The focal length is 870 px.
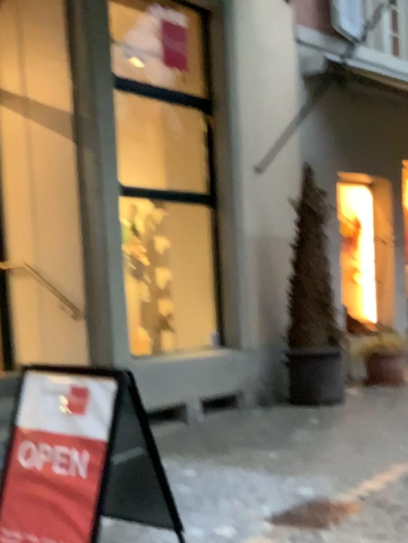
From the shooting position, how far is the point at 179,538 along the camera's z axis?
4131 millimetres

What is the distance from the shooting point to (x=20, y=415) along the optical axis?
3849 millimetres

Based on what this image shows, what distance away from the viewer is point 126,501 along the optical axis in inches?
156

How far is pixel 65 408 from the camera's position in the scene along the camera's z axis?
3.72m
